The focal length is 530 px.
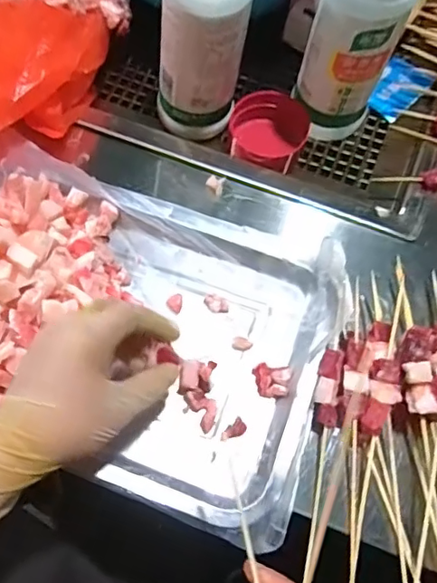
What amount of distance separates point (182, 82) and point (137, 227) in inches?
4.54

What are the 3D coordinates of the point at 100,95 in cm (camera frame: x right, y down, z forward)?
(-10.7, -17.3, 49.4)

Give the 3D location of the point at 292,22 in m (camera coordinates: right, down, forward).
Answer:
(0.062, -0.233, 0.513)

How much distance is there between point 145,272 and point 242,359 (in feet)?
0.33

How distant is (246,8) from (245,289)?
190 mm

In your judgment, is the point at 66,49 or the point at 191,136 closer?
the point at 66,49

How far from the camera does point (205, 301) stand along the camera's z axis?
40.1cm

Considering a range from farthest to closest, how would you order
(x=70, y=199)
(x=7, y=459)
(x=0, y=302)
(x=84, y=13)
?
(x=84, y=13) > (x=70, y=199) > (x=0, y=302) > (x=7, y=459)

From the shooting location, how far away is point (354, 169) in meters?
0.48

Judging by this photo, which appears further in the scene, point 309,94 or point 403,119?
point 403,119

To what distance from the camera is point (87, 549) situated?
76.0 cm

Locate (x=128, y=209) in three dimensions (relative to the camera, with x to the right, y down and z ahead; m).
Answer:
(-0.070, -0.061, 0.412)

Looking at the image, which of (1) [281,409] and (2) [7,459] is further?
(1) [281,409]

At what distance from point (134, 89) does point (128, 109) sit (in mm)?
21

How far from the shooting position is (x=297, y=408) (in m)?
0.36

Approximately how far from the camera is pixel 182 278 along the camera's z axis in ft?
1.33

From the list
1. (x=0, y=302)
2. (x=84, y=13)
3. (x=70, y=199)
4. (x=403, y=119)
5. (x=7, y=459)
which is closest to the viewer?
(x=7, y=459)

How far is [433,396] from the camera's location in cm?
35.1

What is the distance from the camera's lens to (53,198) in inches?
16.09

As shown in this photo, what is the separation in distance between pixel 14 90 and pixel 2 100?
1.1 cm

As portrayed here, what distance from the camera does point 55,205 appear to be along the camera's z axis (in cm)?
39.7

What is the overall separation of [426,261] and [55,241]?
27.9cm

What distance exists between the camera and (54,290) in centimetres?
37.2
